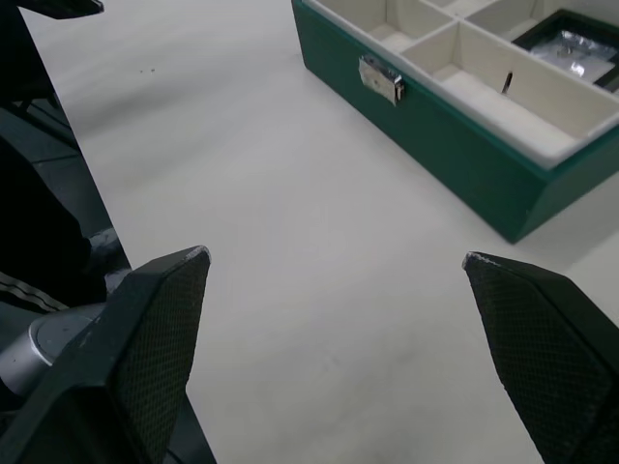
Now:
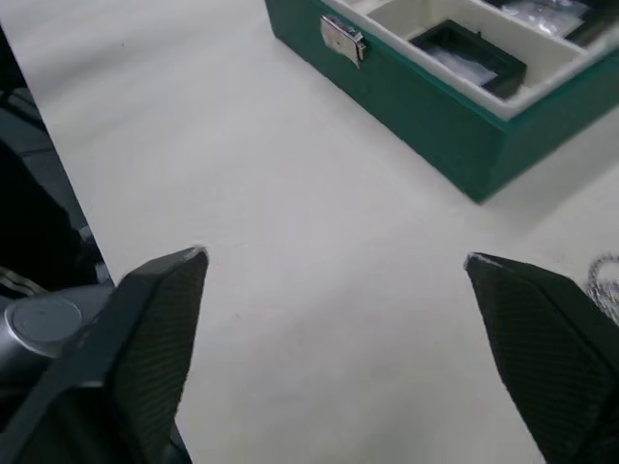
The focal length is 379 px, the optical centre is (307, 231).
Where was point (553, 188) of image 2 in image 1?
[586, 231]
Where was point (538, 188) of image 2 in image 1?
[570, 230]
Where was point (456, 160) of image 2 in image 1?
[490, 201]
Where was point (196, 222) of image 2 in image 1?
[231, 251]
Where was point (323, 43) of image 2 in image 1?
[360, 81]
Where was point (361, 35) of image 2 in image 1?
[400, 76]
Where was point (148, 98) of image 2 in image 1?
[182, 124]
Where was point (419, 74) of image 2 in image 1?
[458, 119]
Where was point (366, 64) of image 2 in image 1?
[402, 104]
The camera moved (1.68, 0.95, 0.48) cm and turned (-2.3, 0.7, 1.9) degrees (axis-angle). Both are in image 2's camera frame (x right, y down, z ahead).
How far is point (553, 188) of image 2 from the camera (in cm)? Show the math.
Match in image 1: (586, 231)
Lens distortion: small
Corrected for the turn = (586, 231) rotated by (2.3, -0.7, -1.9) degrees = (579, 207)
Shift in x = 579 − 553 = 26 px
Pixels from centre = 579 − 307 = 272 px
Depth = (focal length × move right − pixels from centre × move ahead) / shift = (379 × 1.68 − 272 × 0.48) / 26 = (636.72 − 130.56) / 26 = 506.16 / 26 = 19.5 cm
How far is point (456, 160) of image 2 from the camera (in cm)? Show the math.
Match in image 1: (490, 201)
Lens distortion: small
Corrected for the turn = (490, 201) rotated by (2.3, -0.7, -1.9) degrees = (484, 180)
Shift in x = 484 − 456 = 28 px
Pixels from centre = 484 − 307 = 177 px
Depth = (focal length × move right − pixels from centre × move ahead) / shift = (379 × 1.68 − 177 × 0.48) / 28 = (636.72 − 84.96) / 28 = 551.76 / 28 = 19.7 cm
